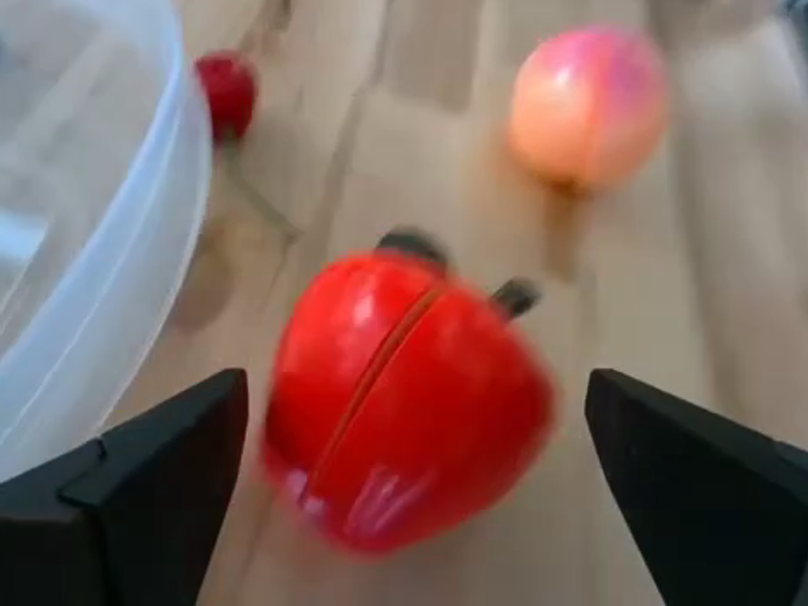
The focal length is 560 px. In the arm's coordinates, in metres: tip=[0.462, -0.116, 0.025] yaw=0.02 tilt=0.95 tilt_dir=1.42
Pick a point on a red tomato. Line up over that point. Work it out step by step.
Red tomato: at (402, 400)
Spot straight below the gripper: (431, 398)
Offset right in the image ≈ -0.012 m
Offset up in the image ≈ -0.010 m
Image right, in the arm's axes = (cos(yaw), sin(yaw)) = (cos(0.02), sin(0.02)) = (1.000, 0.020)
Image up, in the arm's axes = (-sin(yaw), cos(yaw)) = (-0.020, 1.000)
Move = offset right × image right + offset up × image up = -0.012 × (1.000, 0.020) + (-0.010) × (-0.020, 1.000) = (-0.012, -0.010) m
Goal = tip + move = (0.462, -0.116) + (-0.012, -0.010) = (0.450, -0.126) m
Length of the move = √((-0.012)² + (-0.010)²) = 0.016 m
Lined up before moving (within 0.02 m)? 0.016 < 0.02, so yes
